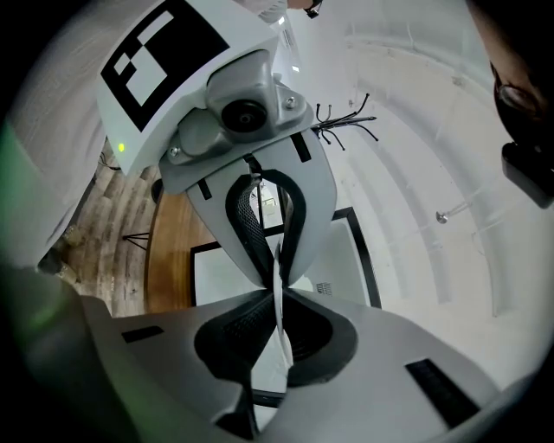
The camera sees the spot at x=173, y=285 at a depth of 11 inches.
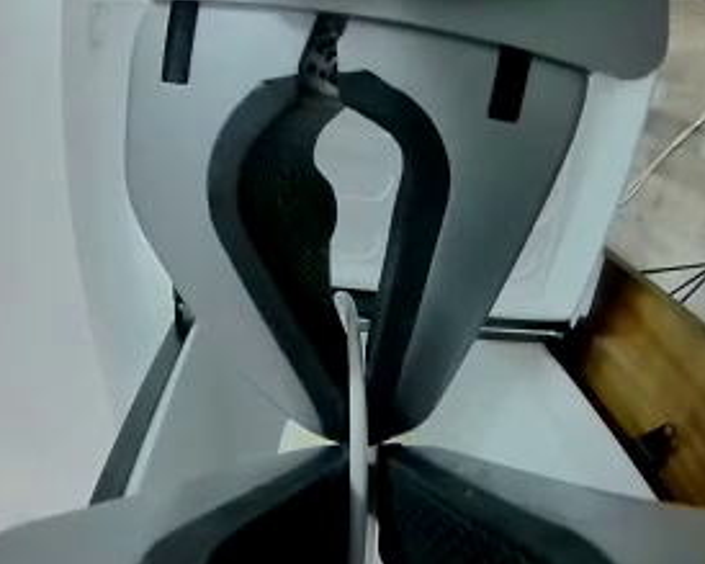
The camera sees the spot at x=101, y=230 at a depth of 94 inches.
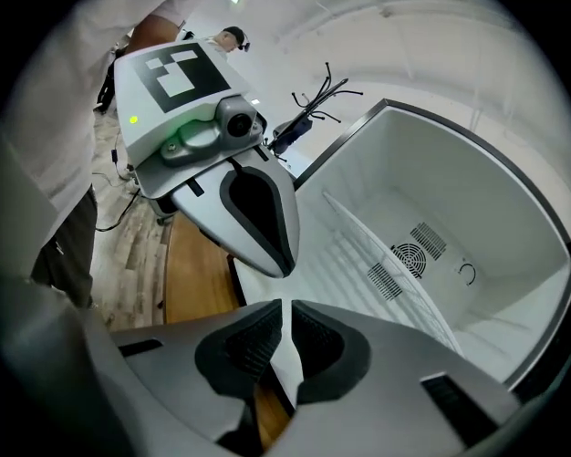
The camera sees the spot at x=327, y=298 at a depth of 12 inches.
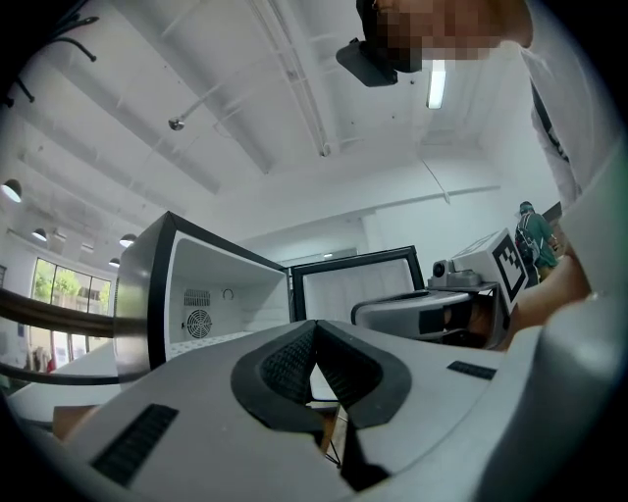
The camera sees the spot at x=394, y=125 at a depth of 90 inches.
